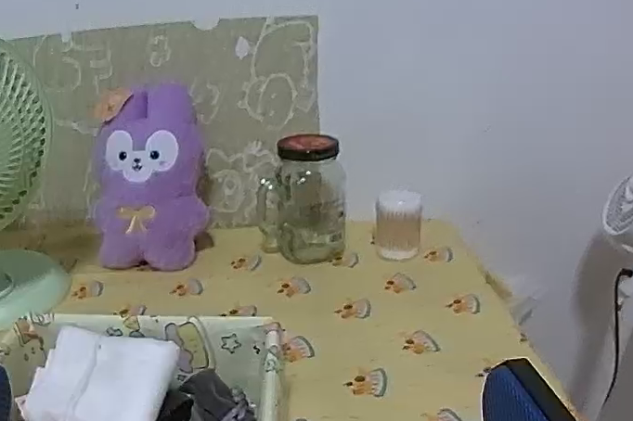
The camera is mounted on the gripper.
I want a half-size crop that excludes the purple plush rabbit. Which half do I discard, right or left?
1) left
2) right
1
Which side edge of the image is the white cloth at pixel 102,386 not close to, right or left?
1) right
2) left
1
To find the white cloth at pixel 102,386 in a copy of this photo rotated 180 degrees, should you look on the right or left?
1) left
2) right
2
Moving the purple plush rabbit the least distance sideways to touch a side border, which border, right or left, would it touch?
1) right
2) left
2
